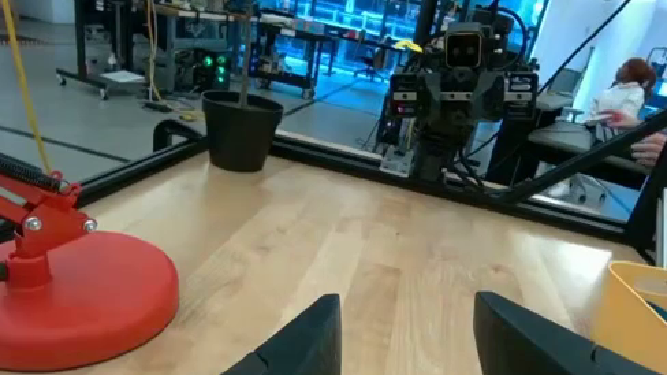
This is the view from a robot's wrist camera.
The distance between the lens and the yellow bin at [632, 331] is 14.6 inches.
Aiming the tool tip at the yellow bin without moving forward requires 8.5 inches to the right and 6.0 inches down.
